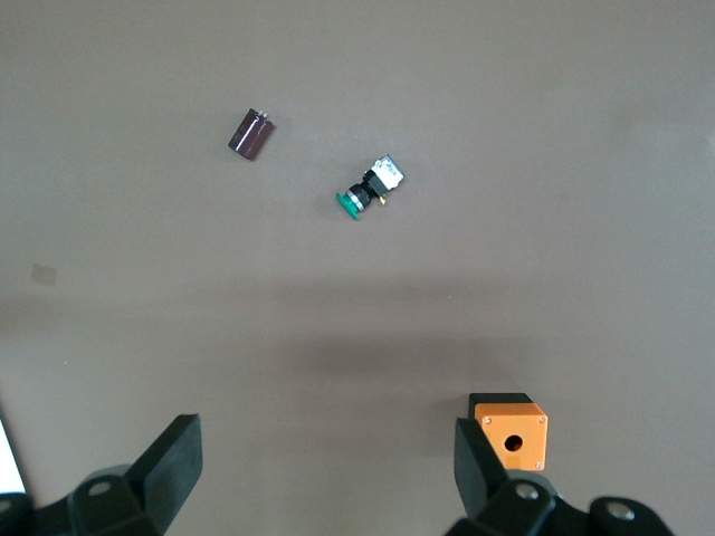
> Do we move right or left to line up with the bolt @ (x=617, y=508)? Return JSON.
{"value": "right"}
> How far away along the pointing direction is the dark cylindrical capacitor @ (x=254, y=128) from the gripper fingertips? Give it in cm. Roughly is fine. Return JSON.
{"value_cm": 35}
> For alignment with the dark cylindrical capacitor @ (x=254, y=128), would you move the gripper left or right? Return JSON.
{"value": "left"}
